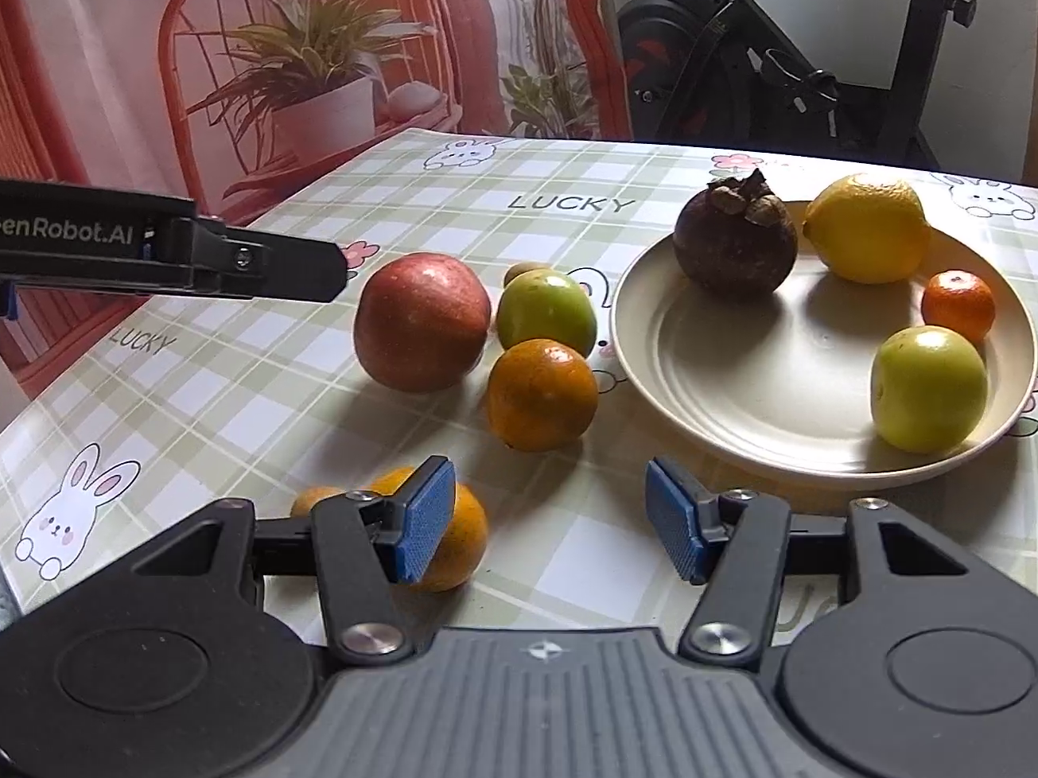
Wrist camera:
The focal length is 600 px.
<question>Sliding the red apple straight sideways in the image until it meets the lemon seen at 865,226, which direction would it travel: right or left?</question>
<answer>right</answer>
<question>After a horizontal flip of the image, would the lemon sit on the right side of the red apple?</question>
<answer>no</answer>
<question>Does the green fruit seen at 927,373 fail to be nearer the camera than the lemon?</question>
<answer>no</answer>
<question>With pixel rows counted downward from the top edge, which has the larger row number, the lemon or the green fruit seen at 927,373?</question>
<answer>the green fruit</answer>
